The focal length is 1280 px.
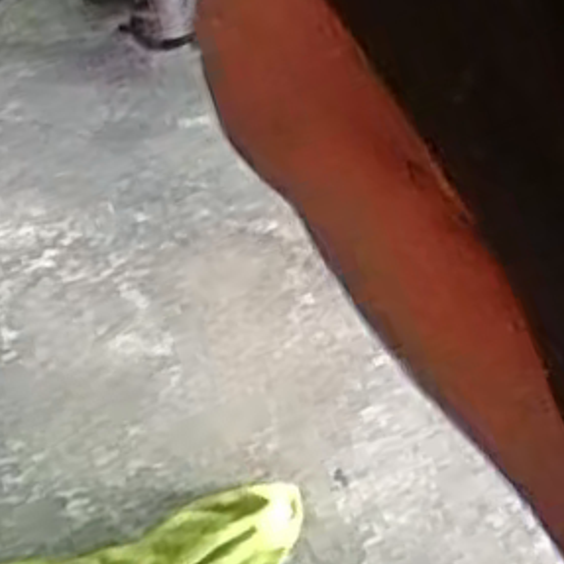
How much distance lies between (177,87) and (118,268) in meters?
0.48

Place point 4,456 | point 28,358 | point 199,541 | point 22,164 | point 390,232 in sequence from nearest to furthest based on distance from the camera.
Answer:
point 390,232
point 199,541
point 4,456
point 28,358
point 22,164

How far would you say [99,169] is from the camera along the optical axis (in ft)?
4.37

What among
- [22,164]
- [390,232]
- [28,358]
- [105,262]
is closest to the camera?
[390,232]

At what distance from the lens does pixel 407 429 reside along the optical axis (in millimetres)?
900

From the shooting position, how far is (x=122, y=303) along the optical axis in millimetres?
1070

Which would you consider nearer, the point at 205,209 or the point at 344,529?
the point at 344,529

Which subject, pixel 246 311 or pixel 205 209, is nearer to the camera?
pixel 246 311

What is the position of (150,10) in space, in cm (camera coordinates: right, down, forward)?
(-16.0, -32.8, 154.2)

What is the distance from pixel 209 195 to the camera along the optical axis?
4.106 ft

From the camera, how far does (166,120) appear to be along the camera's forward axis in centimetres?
144.8

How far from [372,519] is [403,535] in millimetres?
24

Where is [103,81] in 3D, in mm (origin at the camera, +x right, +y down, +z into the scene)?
(-223, -250, 1588)

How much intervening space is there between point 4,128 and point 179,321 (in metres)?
0.52

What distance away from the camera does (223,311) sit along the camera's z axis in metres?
1.06

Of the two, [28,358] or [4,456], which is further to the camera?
[28,358]

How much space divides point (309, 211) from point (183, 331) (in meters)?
0.63

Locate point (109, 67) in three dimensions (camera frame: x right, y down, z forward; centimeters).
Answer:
(-22.3, -27.6, 163.8)

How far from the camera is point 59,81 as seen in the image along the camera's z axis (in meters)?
1.59

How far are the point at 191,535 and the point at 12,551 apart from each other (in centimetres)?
11.4

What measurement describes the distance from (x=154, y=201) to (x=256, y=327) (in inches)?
10.51

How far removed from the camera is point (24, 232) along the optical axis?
119.5cm

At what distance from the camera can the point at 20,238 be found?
1.19 metres
